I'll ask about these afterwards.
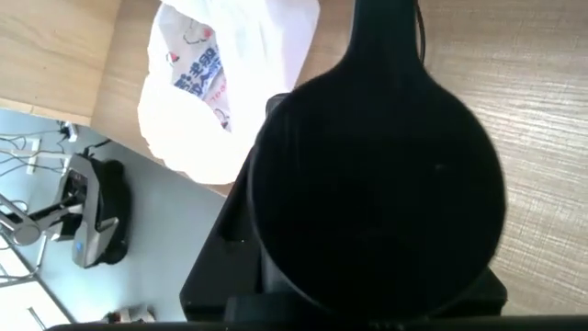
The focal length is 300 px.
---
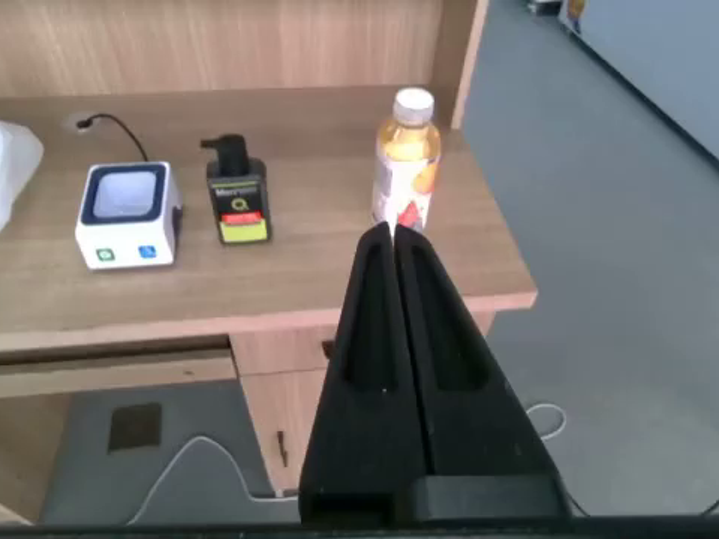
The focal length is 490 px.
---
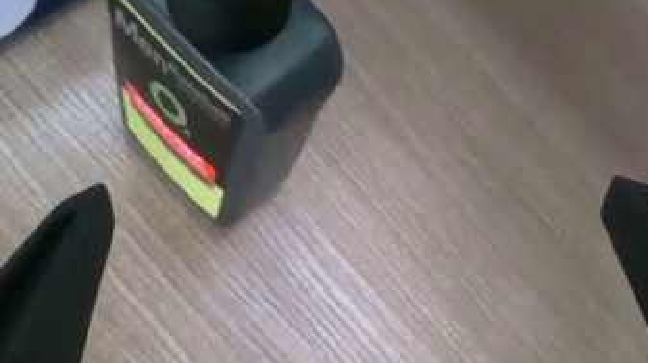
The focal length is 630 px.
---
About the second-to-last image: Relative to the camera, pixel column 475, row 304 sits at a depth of 55.7 cm.
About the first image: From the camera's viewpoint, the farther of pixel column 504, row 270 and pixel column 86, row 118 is pixel column 86, row 118.
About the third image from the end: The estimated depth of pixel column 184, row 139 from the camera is 36.8 cm.
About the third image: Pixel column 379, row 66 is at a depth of 28.2 cm.
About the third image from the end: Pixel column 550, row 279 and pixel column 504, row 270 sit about 3.4 cm from each other.
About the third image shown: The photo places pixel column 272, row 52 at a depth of 16.6 cm.
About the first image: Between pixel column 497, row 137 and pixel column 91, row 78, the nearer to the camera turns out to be pixel column 497, row 137.
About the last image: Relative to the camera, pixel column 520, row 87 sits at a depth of 28.9 cm.
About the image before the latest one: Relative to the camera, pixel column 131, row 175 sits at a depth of 54.3 cm.
